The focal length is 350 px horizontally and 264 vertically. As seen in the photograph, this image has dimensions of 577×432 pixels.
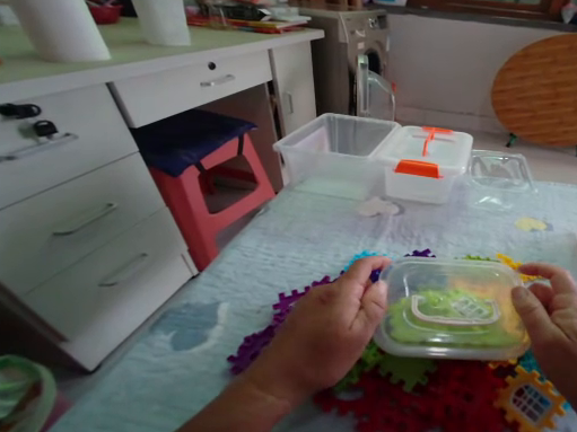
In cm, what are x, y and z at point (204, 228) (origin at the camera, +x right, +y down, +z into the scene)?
(-20.7, 3.6, 114.5)

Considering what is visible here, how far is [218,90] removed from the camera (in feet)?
3.086

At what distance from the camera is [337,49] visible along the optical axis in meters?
1.304

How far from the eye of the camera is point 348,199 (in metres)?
0.616

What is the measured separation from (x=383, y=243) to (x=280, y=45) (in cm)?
94.0

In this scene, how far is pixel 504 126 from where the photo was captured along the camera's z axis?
5.789ft

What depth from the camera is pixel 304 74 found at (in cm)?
125.5

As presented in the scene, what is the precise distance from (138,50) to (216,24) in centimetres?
45.9

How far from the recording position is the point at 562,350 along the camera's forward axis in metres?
0.233

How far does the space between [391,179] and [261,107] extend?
2.485 ft

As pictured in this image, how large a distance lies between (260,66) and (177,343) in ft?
3.081

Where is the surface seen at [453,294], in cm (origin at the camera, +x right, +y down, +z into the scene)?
(15.9, 10.8, 34.3)

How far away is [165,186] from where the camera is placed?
40.11 inches

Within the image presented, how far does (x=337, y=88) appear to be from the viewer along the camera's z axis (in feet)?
4.820

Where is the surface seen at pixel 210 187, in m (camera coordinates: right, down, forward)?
(-0.278, -0.154, 1.556)

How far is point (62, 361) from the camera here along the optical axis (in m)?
0.979
